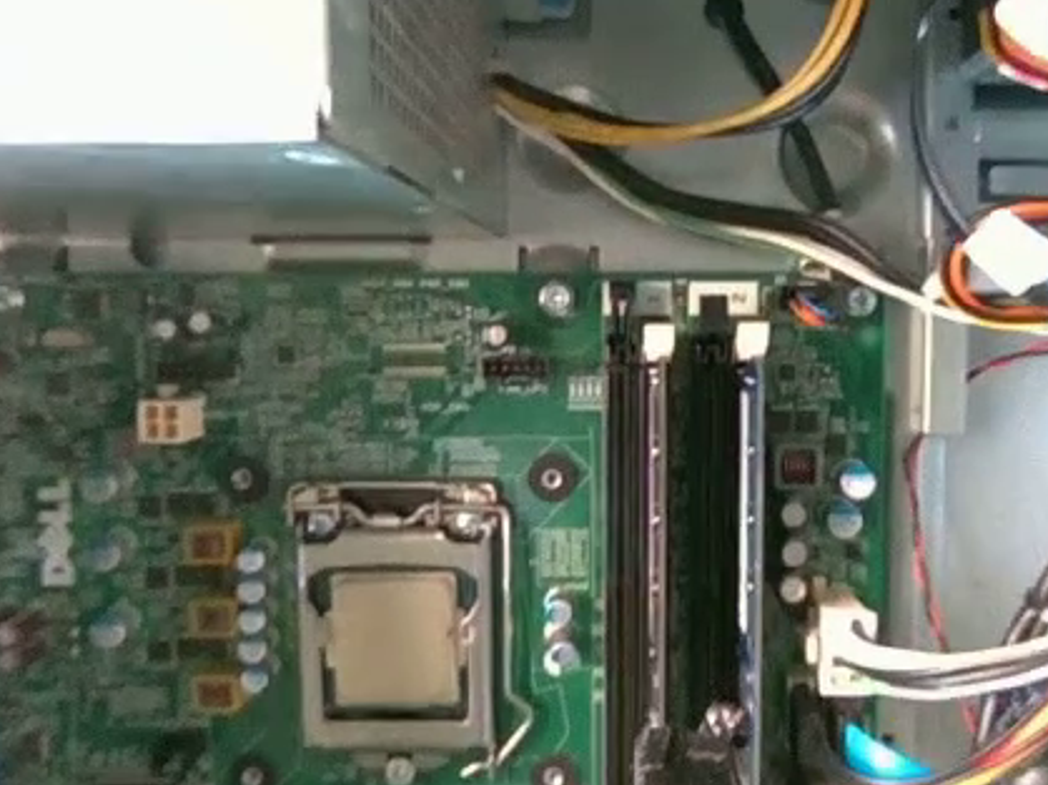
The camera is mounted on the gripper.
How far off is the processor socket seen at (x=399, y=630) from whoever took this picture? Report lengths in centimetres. The z-distance from the camera to the processor socket seen at (x=399, y=630) is 23.9 cm.
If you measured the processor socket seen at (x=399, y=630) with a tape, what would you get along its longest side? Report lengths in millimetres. The actual length of the processor socket seen at (x=399, y=630) is close to 66 mm.
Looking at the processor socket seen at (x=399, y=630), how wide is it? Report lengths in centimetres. In reality, the processor socket seen at (x=399, y=630) is 4.7 cm wide.
